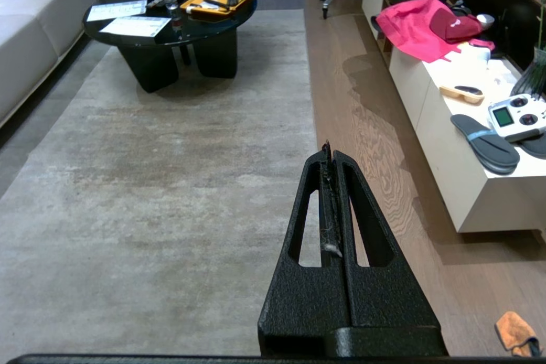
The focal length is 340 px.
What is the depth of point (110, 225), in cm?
136.5
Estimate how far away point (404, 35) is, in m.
1.541
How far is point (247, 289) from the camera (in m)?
1.183
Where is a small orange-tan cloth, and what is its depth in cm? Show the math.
Location: (515, 333)
Edge pixels: (502, 344), (533, 328)
Apparent size = sqrt((533 - 502)^2 + (344 - 328)^2) = 35 px
Physical size ≈ 10.2 cm
Distance = focal length * physical size / apparent size = 340 * 10.2 / 35 = 99.1 cm
